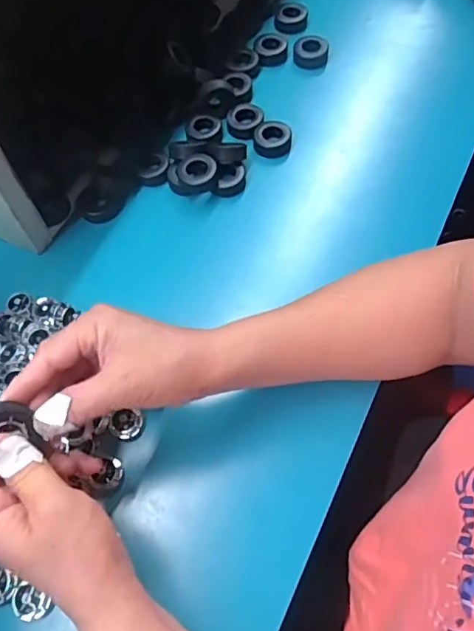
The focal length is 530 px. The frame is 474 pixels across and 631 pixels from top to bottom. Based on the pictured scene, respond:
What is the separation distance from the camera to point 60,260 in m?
0.51

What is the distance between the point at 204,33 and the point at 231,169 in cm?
21.4

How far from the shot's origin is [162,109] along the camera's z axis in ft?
1.83

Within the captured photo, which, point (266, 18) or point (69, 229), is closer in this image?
point (69, 229)

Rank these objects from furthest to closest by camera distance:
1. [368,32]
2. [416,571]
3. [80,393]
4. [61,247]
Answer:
1. [368,32]
2. [61,247]
3. [416,571]
4. [80,393]

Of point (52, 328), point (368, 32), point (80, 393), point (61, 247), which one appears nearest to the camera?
point (80, 393)

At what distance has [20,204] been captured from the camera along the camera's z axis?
447 millimetres

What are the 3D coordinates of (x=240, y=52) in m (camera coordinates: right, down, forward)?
(0.003, -0.294, 0.610)

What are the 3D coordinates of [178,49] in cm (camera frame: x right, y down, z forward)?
(-6.0, -27.0, 55.0)

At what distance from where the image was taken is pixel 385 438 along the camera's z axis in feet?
1.86

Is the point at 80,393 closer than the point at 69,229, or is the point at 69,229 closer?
the point at 80,393

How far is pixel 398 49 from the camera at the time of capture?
639mm

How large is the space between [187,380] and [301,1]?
537 mm

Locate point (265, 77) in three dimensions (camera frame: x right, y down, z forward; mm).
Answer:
(30, -261, 598)

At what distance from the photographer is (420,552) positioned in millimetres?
331

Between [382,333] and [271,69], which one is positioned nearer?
[382,333]

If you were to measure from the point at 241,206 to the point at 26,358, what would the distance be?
0.24m

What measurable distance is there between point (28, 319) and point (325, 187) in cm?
29.5

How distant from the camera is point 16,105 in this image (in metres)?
0.53

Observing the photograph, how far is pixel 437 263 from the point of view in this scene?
1.234ft

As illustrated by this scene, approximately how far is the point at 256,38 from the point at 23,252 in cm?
36.4

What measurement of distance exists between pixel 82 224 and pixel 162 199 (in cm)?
8.2

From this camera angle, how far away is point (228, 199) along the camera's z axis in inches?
20.40
